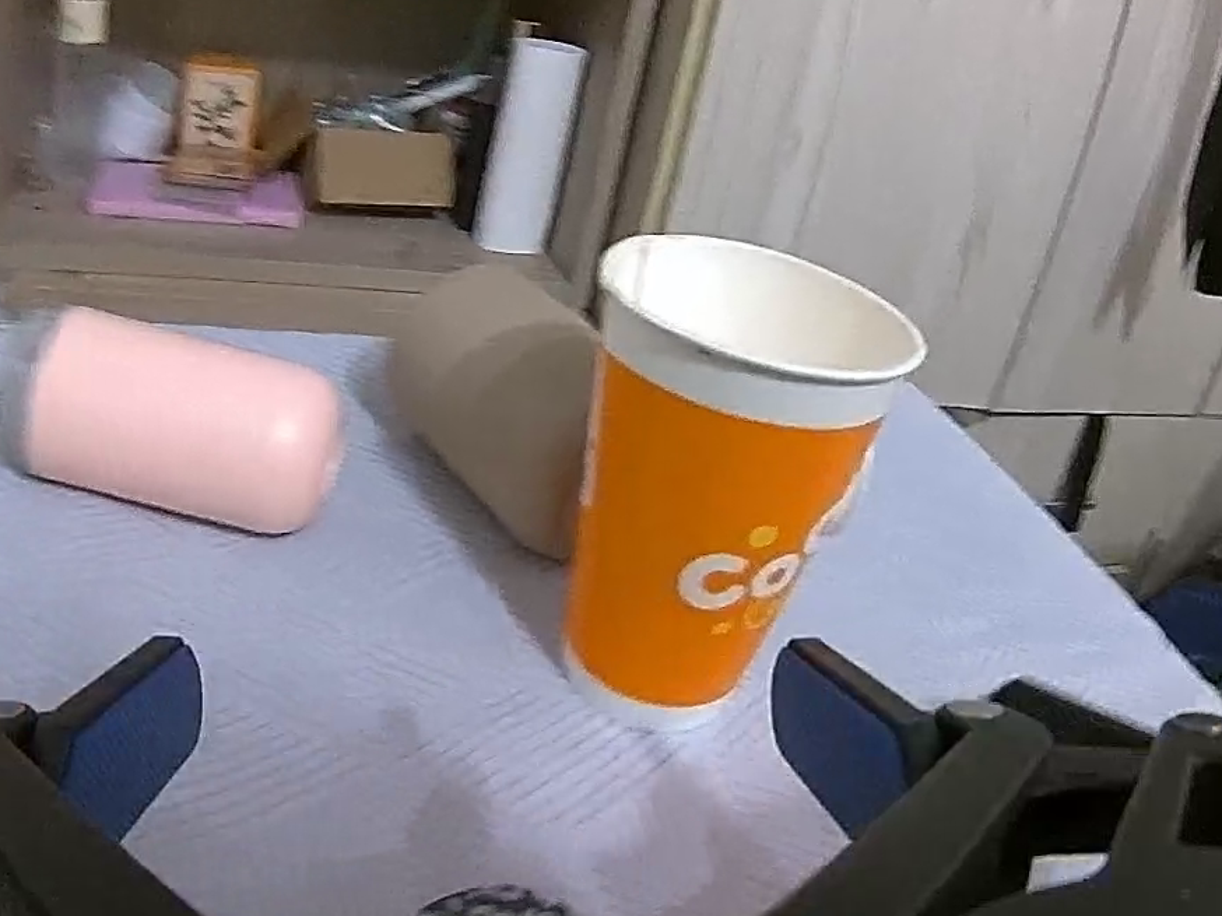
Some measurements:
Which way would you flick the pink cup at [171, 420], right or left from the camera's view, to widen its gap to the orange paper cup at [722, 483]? Left.
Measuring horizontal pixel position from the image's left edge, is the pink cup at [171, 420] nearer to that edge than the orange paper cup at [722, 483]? Yes.
